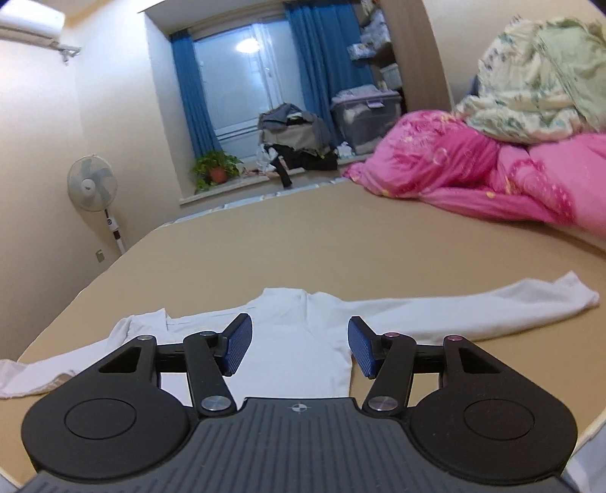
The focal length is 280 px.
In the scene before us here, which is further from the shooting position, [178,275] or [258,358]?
[178,275]

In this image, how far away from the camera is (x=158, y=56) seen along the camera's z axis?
1.807 metres

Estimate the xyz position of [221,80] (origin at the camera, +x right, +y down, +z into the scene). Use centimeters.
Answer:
(-81.4, -174.5, 240.8)

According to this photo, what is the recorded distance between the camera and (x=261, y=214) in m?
1.255

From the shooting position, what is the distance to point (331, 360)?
371mm

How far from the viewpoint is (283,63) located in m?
2.387

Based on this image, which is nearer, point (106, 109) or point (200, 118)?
point (106, 109)

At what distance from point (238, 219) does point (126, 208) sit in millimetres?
1433

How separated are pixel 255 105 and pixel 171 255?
212.0 centimetres

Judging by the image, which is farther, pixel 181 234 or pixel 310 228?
pixel 181 234

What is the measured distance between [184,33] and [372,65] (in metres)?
1.946

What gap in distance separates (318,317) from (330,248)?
0.310 meters

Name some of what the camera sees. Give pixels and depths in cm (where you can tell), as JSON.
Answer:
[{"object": "pale floral quilt", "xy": [537, 79]}, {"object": "pink quilt", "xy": [473, 170], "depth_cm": 79.4}, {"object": "potted plant", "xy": [215, 170], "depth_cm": 237.0}]

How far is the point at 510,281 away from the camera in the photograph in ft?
1.420

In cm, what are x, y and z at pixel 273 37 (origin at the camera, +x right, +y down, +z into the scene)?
(-29.7, -220.4, 227.2)

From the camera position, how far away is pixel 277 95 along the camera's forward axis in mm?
2507

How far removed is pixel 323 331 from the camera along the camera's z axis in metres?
0.431

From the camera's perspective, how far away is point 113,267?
1.044 m
